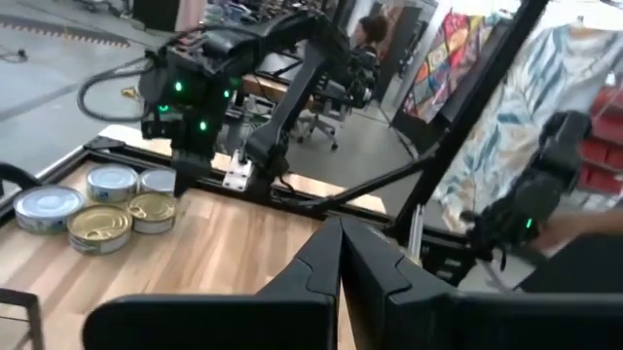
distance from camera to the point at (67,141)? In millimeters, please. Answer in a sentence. Measured from the camera, the point at (67,141) is 2100 mm away.
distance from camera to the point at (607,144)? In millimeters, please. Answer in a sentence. Measured from the camera, the point at (607,144) is 3154 mm away.
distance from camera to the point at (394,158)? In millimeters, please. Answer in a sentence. Measured from the camera, the point at (394,158) is 3844 mm away.
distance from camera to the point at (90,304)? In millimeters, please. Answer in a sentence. Measured from the camera, the point at (90,304) is 417 mm away.
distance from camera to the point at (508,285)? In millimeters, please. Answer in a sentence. Measured from the camera, the point at (508,285) is 2345 mm away.
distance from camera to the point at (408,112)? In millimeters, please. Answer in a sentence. Measured from the camera, the point at (408,112) is 4500 mm away.
